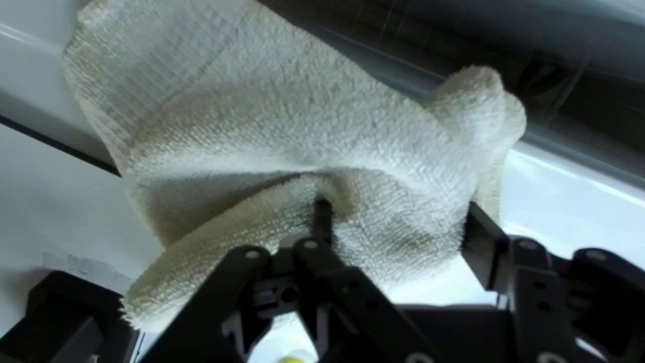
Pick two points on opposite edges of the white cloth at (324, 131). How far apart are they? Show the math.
Physical size ≈ 16.5 cm
Edge pixels: (118, 166), (516, 99)
Size in the image = √((516 - 118)² + (166 - 99)²) = 404 px
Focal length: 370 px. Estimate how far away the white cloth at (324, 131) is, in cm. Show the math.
Distance = focal length × physical size / size in the image = 370 × 16.5 / 404 = 15.1 cm
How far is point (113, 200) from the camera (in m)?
0.19
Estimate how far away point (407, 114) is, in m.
0.14
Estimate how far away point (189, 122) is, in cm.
14.4
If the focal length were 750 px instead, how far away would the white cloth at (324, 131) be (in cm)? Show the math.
Distance = focal length × physical size / size in the image = 750 × 16.5 / 404 = 30.6 cm
